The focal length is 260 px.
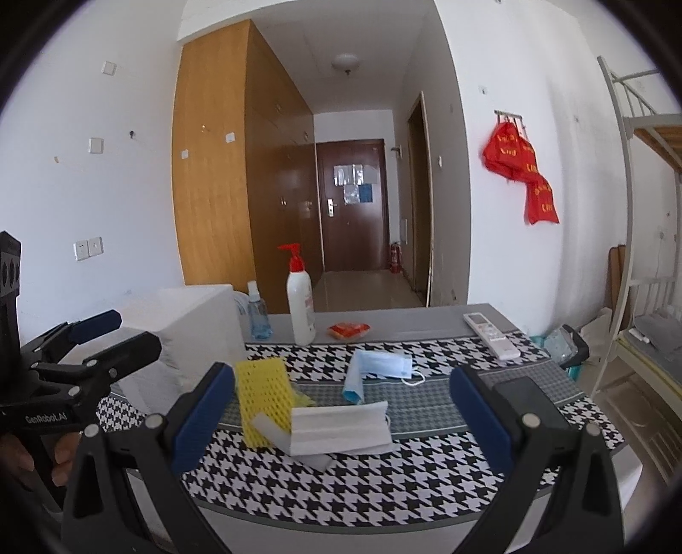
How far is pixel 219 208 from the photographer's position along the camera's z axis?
1.444m

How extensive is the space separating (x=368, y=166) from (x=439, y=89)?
2.331 m

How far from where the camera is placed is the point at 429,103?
1.591m

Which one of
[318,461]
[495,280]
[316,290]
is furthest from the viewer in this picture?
[316,290]

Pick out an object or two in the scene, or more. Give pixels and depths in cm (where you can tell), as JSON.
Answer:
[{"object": "yellow foam net sleeve", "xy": [263, 401]}, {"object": "remote control", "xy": [490, 335], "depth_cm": 44.3}, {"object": "red snack packet", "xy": [348, 330], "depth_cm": 51.7}, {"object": "white face mask", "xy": [341, 426], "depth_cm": 27.7}, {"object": "dark phone", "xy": [524, 392], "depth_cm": 28.6}, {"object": "white foam box", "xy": [192, 333], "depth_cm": 28.5}]

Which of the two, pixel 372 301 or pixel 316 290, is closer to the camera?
pixel 372 301

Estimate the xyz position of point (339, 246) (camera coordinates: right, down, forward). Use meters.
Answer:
(-0.035, -0.661, 3.986)

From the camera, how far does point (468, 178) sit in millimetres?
1210

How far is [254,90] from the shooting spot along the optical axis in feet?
4.359

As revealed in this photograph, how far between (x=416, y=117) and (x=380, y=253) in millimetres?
2187

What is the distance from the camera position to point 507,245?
50.12 inches

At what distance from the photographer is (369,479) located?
0.221 meters

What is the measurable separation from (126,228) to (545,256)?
8.114 feet

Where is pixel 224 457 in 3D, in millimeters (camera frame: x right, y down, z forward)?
(-141, 204, 246)

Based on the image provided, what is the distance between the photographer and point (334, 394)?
1.203 feet

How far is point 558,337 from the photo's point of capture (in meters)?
1.215

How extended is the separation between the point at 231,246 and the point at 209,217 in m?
0.244
